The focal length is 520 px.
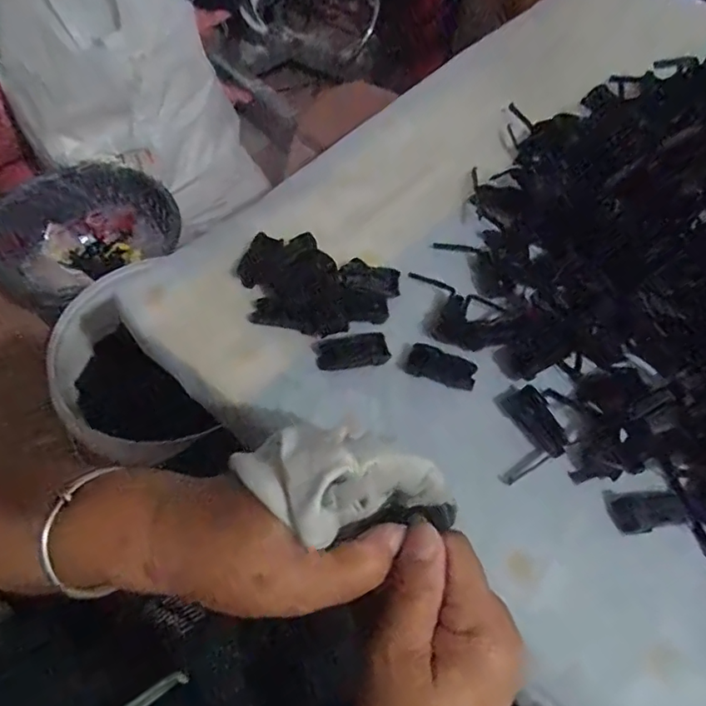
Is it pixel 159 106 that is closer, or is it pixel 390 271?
pixel 390 271

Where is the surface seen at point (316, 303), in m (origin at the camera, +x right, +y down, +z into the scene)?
(-0.027, -0.036, 0.383)

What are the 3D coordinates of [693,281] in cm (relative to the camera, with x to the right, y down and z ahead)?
(25.1, -5.2, 38.5)

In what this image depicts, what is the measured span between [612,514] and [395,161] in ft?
1.13

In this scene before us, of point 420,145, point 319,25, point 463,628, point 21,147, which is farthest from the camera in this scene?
point 319,25

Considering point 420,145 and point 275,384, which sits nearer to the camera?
point 275,384

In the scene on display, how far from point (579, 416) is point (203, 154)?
852 mm

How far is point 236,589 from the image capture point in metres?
0.21

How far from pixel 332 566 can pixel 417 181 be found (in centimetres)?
37.0

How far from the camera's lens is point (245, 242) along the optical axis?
410 millimetres

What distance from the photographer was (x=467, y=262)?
16.78 inches

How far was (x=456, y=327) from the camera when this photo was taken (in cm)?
38.5

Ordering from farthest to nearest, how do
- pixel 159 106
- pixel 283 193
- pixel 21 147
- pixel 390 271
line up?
pixel 21 147, pixel 159 106, pixel 283 193, pixel 390 271

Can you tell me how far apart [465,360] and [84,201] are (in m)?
0.78

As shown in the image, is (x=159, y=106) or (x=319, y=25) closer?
(x=159, y=106)

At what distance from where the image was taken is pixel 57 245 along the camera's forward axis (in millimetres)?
887

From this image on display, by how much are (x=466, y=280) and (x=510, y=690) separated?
28.4 centimetres

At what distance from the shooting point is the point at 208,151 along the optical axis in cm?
98.3

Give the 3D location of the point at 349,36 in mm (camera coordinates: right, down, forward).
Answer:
(-10, -877, 1445)

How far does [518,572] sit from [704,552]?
11.7 cm

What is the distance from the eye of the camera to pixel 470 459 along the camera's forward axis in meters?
0.33

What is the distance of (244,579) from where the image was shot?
20.8 centimetres

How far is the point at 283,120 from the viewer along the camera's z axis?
49.73 inches
